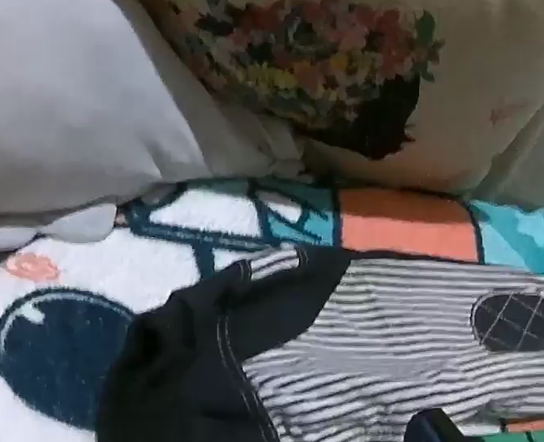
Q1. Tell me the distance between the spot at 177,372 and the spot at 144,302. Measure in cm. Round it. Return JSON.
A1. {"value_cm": 6}

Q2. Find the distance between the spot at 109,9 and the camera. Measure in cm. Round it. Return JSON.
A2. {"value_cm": 25}

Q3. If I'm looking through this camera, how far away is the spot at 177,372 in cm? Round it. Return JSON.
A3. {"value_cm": 24}

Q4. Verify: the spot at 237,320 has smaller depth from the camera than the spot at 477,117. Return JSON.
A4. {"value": true}

